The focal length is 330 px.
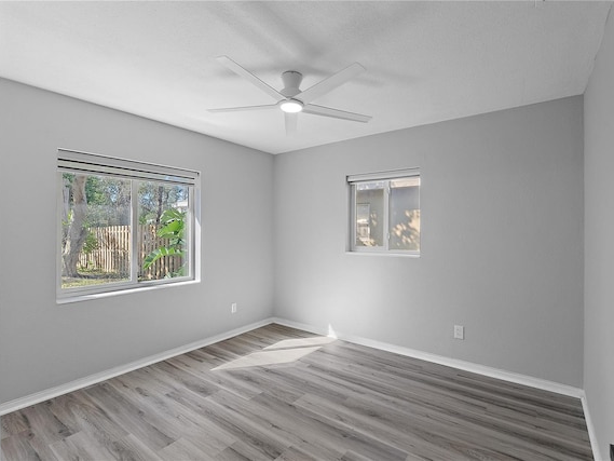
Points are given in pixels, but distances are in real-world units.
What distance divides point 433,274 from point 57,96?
3.60 metres

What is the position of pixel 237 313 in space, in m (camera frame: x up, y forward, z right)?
(-1.04, 4.12, -0.86)

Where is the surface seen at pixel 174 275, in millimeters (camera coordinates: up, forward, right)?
(-497, 3638, -1456)

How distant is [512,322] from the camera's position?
282cm

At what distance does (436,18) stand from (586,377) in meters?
2.69

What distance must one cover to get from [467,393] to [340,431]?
45.7 inches

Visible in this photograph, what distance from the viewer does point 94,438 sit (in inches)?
83.0

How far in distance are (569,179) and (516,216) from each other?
0.46 metres

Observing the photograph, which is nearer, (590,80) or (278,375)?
(590,80)

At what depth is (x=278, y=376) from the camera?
9.72ft

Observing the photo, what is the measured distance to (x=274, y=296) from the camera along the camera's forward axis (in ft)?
15.2

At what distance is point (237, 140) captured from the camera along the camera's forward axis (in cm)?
395

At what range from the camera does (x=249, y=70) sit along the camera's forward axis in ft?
7.42

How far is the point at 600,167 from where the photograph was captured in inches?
74.0

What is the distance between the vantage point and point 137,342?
313 cm

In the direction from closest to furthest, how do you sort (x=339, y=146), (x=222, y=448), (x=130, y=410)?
1. (x=222, y=448)
2. (x=130, y=410)
3. (x=339, y=146)

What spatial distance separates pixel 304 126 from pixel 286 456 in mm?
2798

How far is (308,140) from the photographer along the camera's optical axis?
394 centimetres

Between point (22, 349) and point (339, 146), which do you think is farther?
point (339, 146)

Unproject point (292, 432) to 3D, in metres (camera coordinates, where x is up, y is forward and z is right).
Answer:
(-1.34, 2.18, -0.09)

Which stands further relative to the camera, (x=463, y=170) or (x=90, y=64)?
(x=463, y=170)

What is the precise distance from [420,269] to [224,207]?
2.32 meters

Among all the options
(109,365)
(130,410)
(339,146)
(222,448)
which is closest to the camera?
(222,448)
